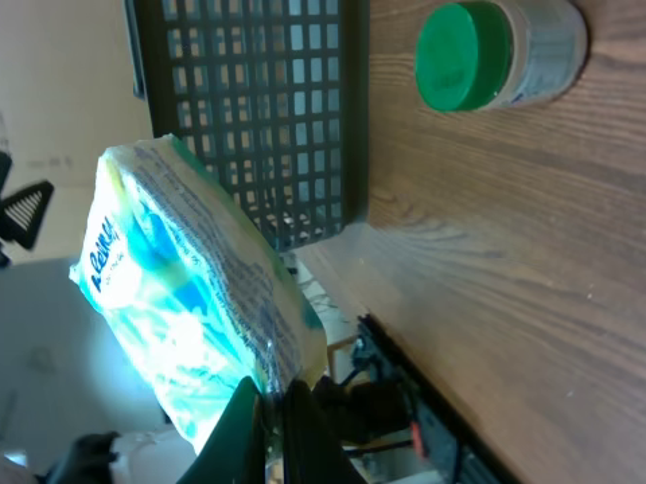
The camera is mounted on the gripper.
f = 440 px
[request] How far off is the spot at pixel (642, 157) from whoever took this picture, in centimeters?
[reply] 27.1
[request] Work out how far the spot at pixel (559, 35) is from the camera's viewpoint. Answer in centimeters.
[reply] 27.6
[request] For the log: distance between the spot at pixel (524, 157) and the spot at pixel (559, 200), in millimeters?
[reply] 44
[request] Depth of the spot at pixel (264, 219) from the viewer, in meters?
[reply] 0.547
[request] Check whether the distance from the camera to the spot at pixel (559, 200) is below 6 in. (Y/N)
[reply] N
